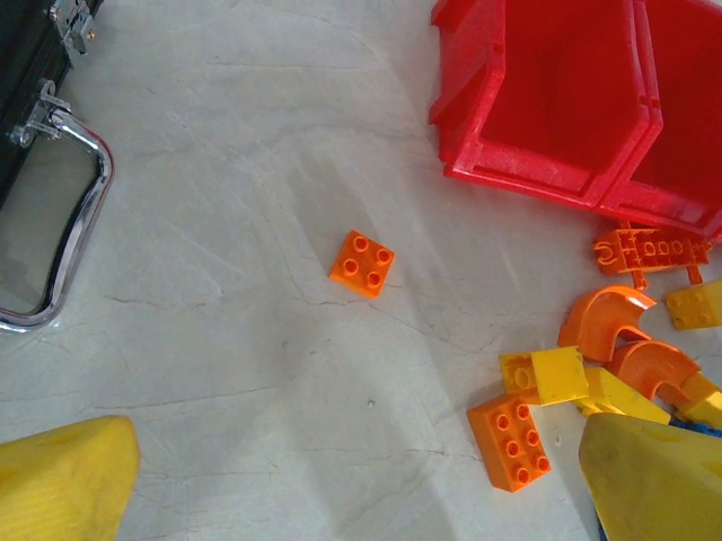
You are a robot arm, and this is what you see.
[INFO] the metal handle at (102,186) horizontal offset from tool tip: 13.0 cm left
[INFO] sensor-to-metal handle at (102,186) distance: 22.6 cm
